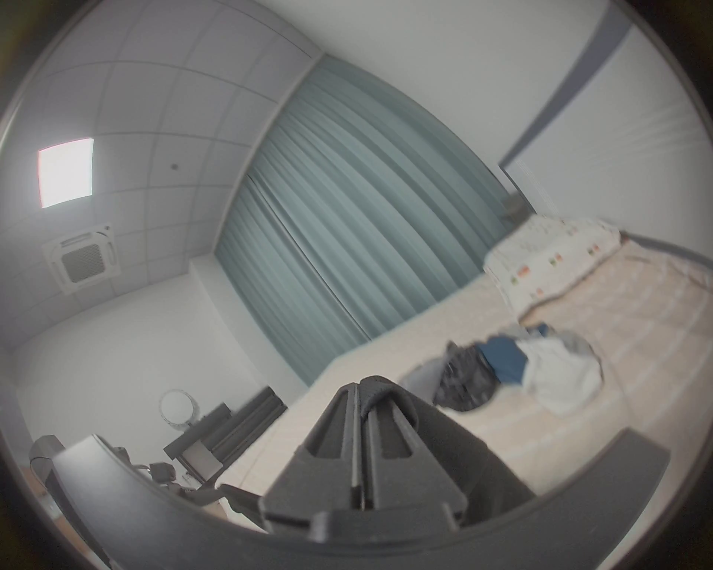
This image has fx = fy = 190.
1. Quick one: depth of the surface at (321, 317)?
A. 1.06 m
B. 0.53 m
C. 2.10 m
C.
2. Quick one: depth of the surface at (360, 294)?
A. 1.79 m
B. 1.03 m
A.
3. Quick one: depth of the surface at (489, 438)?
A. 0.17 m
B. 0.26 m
B.
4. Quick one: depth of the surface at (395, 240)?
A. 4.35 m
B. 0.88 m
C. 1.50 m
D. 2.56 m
C.
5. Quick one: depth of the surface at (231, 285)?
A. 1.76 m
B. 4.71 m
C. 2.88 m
C.
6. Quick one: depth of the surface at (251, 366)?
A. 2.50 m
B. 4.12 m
A.
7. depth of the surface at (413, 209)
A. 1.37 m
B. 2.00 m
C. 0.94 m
A.
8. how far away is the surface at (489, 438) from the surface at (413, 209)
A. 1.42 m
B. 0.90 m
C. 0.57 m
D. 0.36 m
A.
